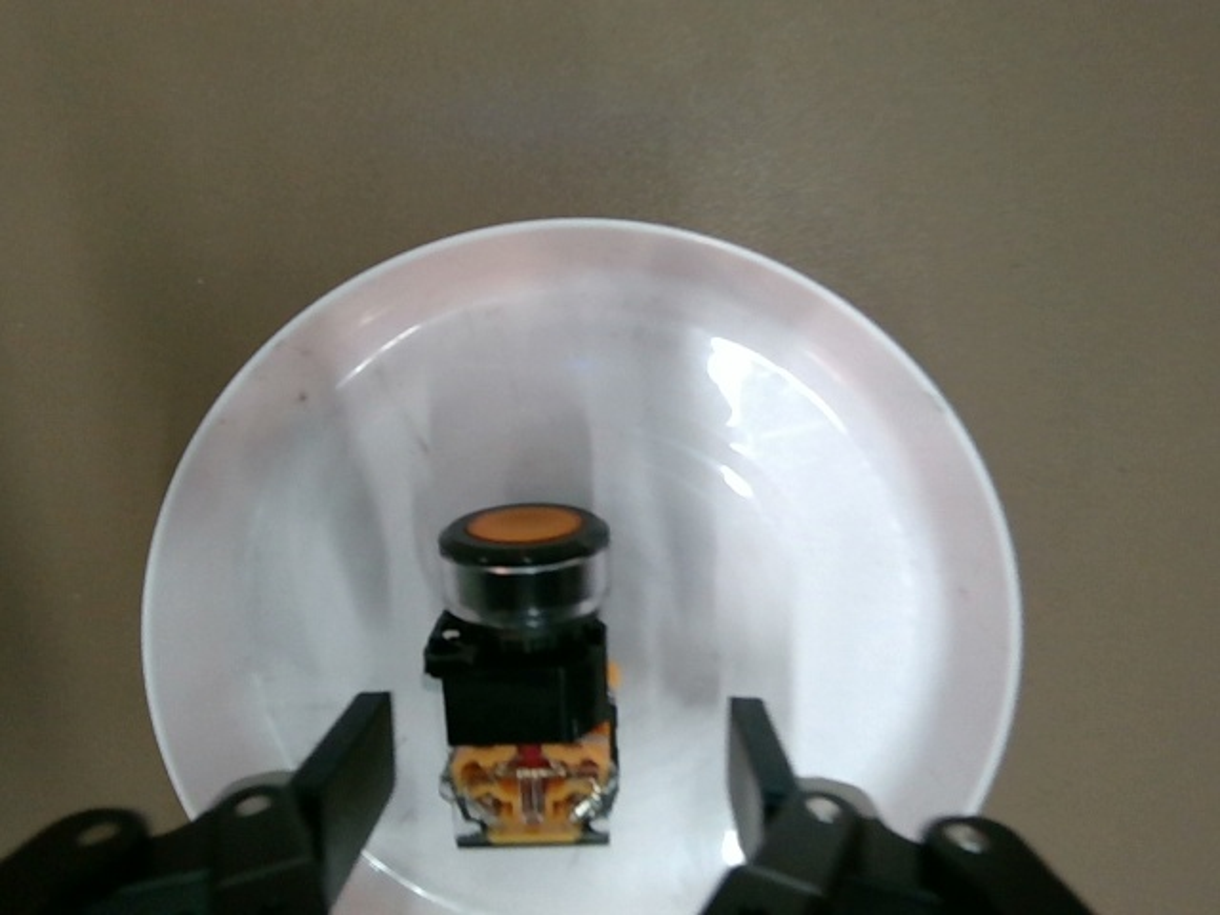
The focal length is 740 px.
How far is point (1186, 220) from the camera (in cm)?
16.3
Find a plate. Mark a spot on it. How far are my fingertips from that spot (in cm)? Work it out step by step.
Where the fingertips would meet: at (566, 729), depth ≈ 16.4 cm
Plate: at (811, 553), depth ≈ 16.7 cm
Ahead = object depth - fingertip depth = 16.7 - 16.4 = 0.3 cm
Right of the fingertips ≈ 5.5 cm
Down from the fingertips ≈ -3.9 cm
Straight-line distance = sqrt(ahead^2 + right^2 + down^2) = sqrt(0.3^2 + 5.5^2 + (-3.9)^2) = 6.7 cm
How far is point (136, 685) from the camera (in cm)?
17.5
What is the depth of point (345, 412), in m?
0.159
